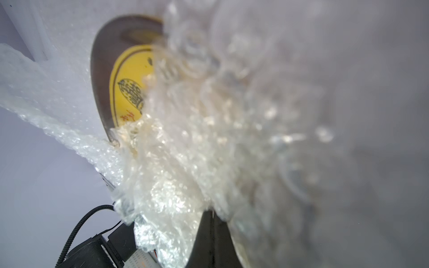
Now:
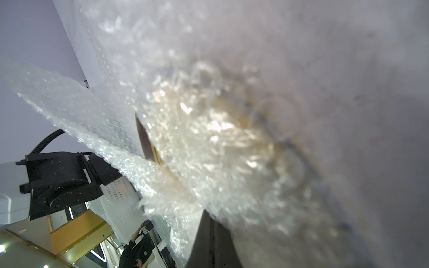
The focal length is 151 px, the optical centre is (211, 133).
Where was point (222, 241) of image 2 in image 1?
on the gripper
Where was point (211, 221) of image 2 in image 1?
on the gripper
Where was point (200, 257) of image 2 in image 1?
on the gripper
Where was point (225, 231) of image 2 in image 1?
on the gripper
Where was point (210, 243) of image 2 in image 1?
on the gripper
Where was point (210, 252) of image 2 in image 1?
on the gripper
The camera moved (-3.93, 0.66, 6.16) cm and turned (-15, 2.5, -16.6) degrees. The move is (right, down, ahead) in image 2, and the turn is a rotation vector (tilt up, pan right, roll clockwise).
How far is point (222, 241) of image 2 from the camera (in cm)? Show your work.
Match in image 1: it moves with the camera, so can't triangulate
Depth by eye ~ 6.8 cm
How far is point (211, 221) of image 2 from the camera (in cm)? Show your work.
Match in image 1: it moves with the camera, so can't triangulate
Depth by eye ~ 8.0 cm
